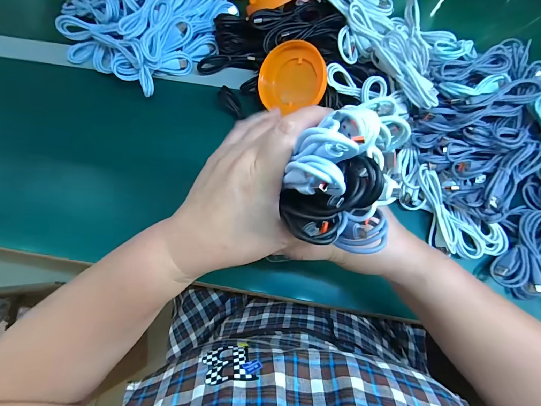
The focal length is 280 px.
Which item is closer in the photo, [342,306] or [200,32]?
[342,306]

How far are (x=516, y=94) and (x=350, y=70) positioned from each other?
0.783ft

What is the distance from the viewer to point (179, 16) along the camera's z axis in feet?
1.422

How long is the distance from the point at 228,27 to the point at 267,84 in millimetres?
127

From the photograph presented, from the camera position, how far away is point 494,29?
0.628 m

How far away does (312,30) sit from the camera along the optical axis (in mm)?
391

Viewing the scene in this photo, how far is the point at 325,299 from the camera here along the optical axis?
1.330 ft

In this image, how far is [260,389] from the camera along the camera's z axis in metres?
0.205

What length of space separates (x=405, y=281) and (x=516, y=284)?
0.751 feet

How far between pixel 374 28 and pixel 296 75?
12.3cm

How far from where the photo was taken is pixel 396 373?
0.778 feet

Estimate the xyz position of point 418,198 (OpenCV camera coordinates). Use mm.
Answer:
(204, -7, 386)

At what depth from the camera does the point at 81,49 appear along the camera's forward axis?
460 millimetres

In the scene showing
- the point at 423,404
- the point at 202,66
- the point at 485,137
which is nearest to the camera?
the point at 423,404

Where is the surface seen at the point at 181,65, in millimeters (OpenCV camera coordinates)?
(-143, -219, 441)

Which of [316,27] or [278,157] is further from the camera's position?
[316,27]

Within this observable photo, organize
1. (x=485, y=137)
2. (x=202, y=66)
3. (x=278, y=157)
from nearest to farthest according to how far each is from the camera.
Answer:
(x=278, y=157) < (x=485, y=137) < (x=202, y=66)

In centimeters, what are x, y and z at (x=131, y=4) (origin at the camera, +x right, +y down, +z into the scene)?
(-20.5, -29.2, 40.4)

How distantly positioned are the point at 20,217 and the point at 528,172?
91.3 centimetres

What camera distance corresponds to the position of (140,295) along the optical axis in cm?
20.0

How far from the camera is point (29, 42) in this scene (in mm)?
522

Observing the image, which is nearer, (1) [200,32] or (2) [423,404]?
(2) [423,404]

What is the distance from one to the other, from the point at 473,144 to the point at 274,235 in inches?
13.16
